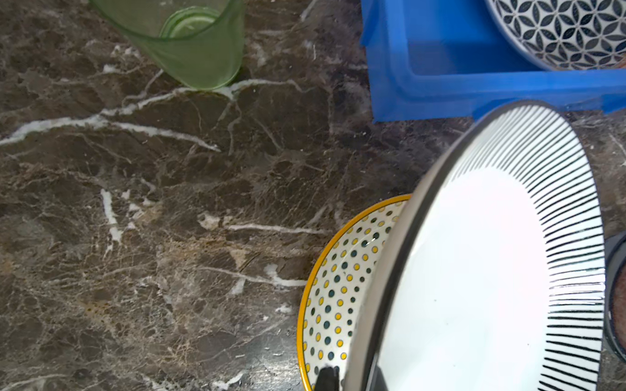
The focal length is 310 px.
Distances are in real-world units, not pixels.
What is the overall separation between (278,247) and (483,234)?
0.170m

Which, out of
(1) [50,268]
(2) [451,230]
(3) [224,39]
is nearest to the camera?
(2) [451,230]

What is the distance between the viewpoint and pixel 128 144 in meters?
0.265

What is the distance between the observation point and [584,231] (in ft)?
0.517

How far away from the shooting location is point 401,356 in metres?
0.116

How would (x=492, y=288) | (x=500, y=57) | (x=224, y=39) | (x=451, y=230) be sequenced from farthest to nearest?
(x=500, y=57), (x=224, y=39), (x=492, y=288), (x=451, y=230)

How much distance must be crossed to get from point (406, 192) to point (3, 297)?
0.321 metres

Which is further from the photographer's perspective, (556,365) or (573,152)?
(556,365)

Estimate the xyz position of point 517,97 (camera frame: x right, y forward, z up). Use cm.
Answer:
(13.8, 19.7, 6.2)

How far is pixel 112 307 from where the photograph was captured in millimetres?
254

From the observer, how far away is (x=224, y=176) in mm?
268

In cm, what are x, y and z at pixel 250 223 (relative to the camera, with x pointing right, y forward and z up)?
(-5.0, 26.7, -2.2)

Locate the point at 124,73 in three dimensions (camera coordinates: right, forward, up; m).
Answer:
(-0.147, 0.270, 0.090)

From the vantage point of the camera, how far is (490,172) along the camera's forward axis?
13.2cm

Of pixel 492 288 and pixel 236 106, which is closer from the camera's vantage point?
pixel 492 288

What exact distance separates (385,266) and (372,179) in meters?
0.208

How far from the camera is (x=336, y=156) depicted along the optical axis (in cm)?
27.7

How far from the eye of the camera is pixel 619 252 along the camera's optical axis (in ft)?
0.738

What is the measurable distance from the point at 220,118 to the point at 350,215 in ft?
0.439

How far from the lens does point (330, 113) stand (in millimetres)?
279

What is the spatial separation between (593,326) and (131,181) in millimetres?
333

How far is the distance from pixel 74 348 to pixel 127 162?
137 millimetres
